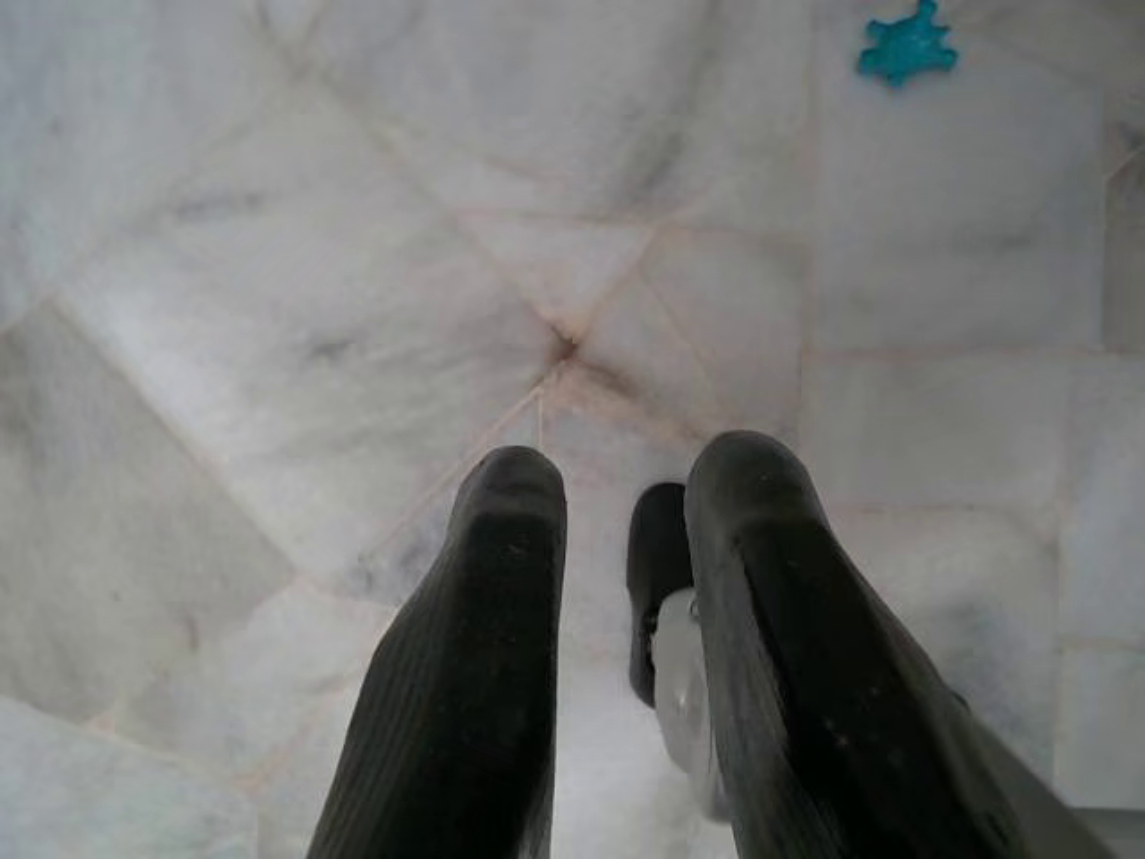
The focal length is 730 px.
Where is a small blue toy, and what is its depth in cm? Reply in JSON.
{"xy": [907, 49], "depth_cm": 67.3}
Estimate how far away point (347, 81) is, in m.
0.67
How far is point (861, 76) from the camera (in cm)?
68.1
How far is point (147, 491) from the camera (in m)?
0.65
